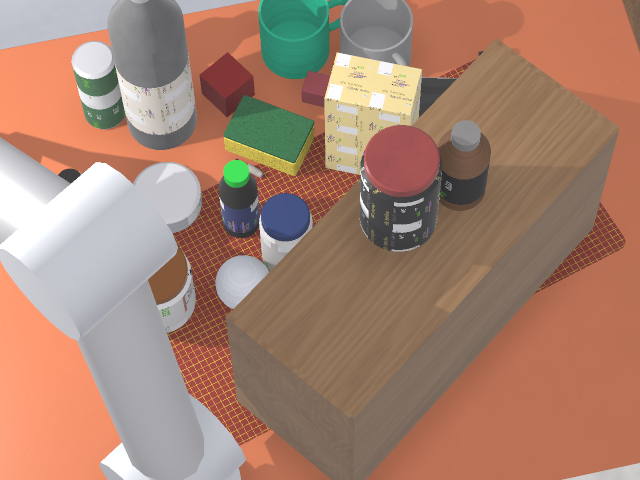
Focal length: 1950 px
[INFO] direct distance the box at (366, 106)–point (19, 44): 0.84 meters
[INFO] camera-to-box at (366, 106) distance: 2.25 meters
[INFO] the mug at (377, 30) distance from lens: 2.50 meters
